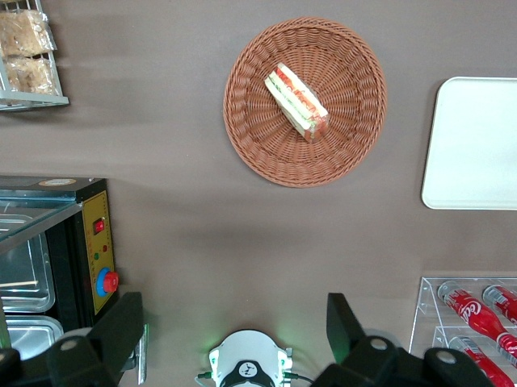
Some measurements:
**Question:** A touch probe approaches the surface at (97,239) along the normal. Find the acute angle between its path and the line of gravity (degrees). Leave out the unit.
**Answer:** 88

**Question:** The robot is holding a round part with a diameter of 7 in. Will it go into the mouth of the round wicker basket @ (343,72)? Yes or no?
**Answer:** yes

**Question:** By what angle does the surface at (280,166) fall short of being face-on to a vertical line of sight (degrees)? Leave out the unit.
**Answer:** 42

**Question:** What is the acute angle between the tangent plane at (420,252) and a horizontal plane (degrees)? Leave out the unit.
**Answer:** 0

